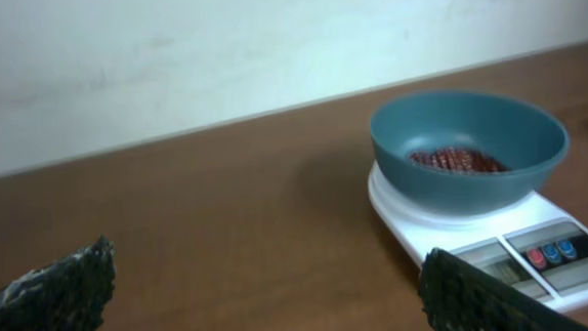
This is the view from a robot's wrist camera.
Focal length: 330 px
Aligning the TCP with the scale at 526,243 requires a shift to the right.
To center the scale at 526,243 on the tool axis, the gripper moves 23 cm right and 13 cm down.
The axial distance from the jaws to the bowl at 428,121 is 30 cm.
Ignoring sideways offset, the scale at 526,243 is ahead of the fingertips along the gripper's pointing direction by 16 cm.
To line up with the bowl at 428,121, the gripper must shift right.
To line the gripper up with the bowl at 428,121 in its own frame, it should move 19 cm right and 8 cm down.
